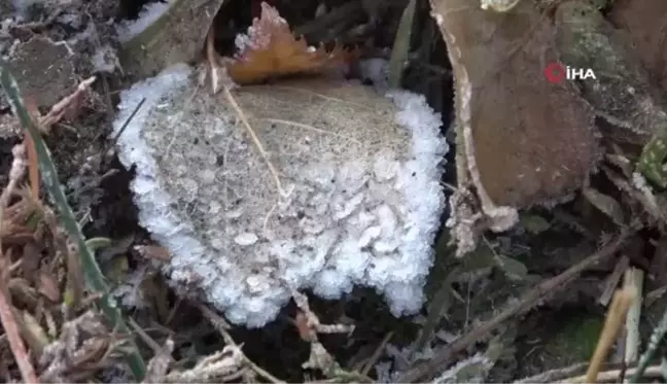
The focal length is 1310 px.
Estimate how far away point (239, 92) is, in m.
0.223
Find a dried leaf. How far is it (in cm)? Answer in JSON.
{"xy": [605, 205], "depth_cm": 22.0}
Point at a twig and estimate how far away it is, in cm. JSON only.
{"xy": [634, 318], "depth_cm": 21.6}
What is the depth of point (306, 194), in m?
0.217
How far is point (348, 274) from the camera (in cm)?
21.3
